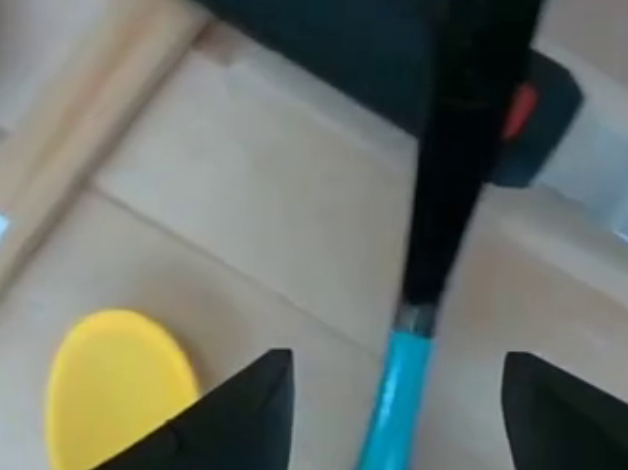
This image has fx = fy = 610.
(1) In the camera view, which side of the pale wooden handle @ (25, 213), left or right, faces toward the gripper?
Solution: right
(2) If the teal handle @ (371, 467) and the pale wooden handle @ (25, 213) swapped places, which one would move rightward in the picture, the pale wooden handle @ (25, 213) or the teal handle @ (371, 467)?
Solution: the pale wooden handle
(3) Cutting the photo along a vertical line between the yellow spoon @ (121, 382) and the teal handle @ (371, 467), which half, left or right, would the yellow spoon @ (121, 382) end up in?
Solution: left
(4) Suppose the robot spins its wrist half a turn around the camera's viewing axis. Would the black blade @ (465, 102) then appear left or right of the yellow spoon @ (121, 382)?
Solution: left
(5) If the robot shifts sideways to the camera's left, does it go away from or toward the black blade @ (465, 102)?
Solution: away from
